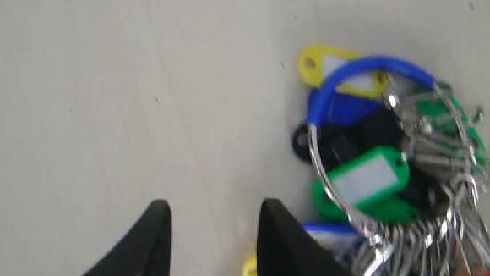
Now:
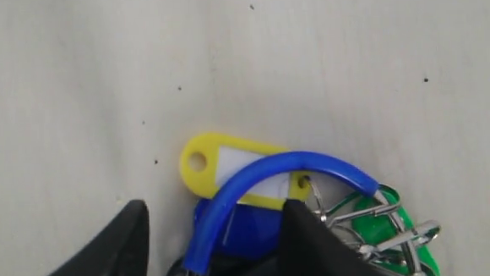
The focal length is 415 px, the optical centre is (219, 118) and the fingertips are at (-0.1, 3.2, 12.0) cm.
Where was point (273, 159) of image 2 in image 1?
[359, 63]
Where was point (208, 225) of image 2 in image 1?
[317, 107]
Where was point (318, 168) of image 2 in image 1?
[391, 68]
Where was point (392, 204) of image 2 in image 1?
[446, 93]
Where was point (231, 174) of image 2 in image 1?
[331, 74]
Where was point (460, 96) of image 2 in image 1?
out of view
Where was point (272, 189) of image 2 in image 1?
[359, 81]
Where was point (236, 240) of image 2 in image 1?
[337, 112]
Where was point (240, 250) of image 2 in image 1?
[339, 119]
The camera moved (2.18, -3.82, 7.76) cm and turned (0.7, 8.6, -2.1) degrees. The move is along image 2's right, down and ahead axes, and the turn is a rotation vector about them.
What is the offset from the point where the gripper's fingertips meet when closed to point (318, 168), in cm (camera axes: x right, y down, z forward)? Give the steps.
Match in image 1: (391, 68)
Lens distortion: small
Without the rotation = (391, 68) rotated by (-0.7, -8.6, 2.1) degrees = (323, 80)
Disparity in y = 80 − 168 = -88 px
Pixels from centre = 80 − 118 = -38 px
Depth = (focal length × move down − pixels from centre × move ahead) ÷ disparity = (415 × (-3.82) − (-38) × 7.76) ÷ (-88) = (-1585.3 − (-294.88)) ÷ (-88) = -1290.42 ÷ (-88) = 14.7 cm
Right of the camera = (x − centre x) × depth ÷ focal length = (318 − 219) × 14.7 ÷ 415 = 3.5 cm
Down from the camera = (y − centre y) × depth ÷ focal length = (168 − 118) × 14.7 ÷ 415 = 1.8 cm
Offset = (right, down, depth) − fingertips = (3.5, 1.8, 14.7) − (-0.1, 3.2, 12.0) = (3.6, -1.4, 2.7) cm
Is that point where the fingertips would close? no
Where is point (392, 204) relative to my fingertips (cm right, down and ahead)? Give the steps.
Match in image 1: (446, 93)
Lens distortion: small
Without the rotation = (446, 93) rotated by (-0.7, -8.6, 2.1) degrees = (371, 106)
Disparity in y = 106 − 204 = -98 px
Pixels from centre = 106 − 118 = -12 px
Depth = (focal length × move down − pixels from centre × move ahead) ÷ disparity = (415 × (-3.82) − (-12) × 7.76) ÷ (-98) = (-1585.3 − (-93.12)) ÷ (-98) = -1492.18 ÷ (-98) = 15.2 cm
Right of the camera = (x − centre x) × depth ÷ focal length = (392 − 219) × 15.2 ÷ 415 = 6.3 cm
Down from the camera = (y − centre y) × depth ÷ focal length = (204 − 118) × 15.2 ÷ 415 = 3.1 cm
Offset = (right, down, depth) − fingertips = (6.3, 3.1, 15.2) − (-0.1, 3.2, 12.0) = (6.4, -0.1, 3.2) cm
Is that point where the fingertips would close? no
